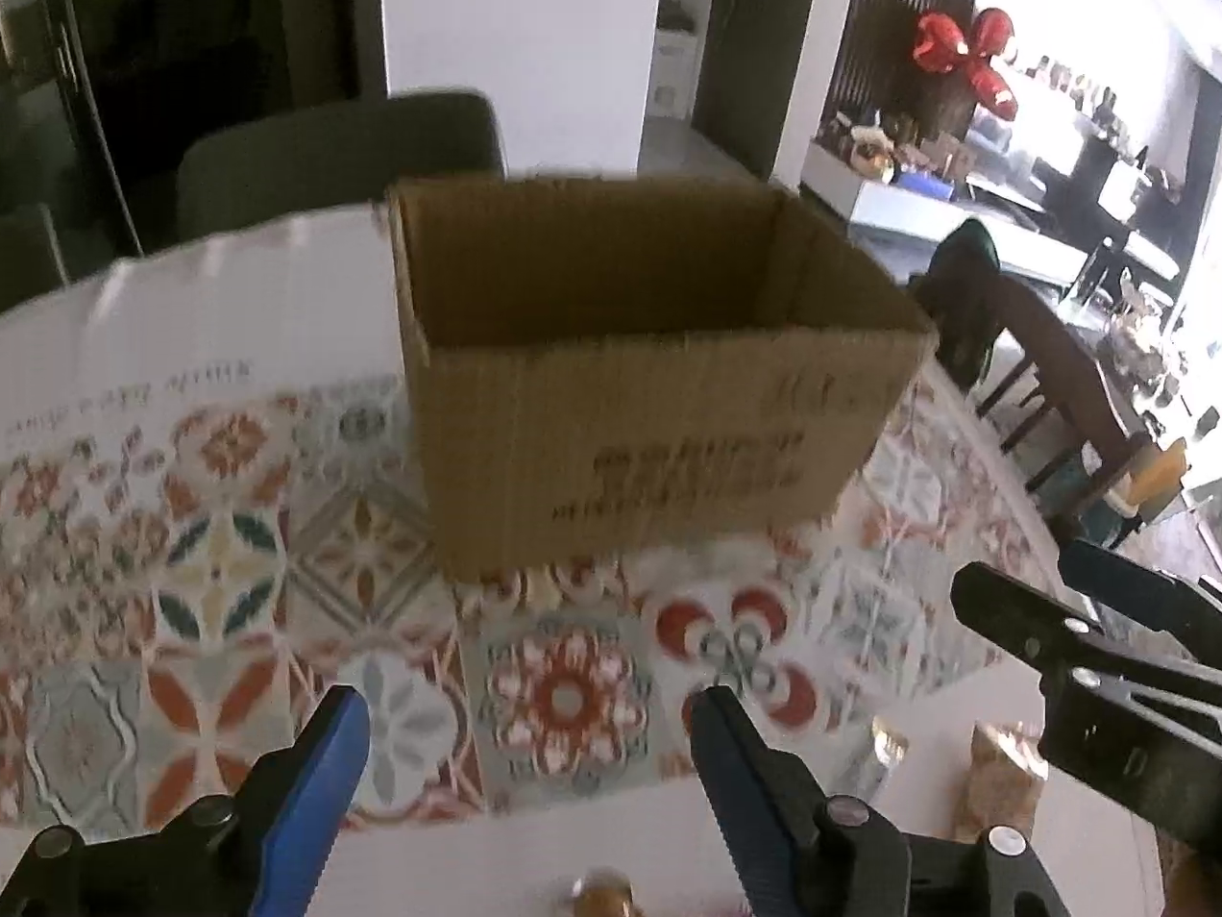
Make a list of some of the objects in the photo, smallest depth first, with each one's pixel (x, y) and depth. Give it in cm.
brown cardboard box: [593, 366]; 18.7 cm
dark green chair: [234, 178]; 49.0 cm

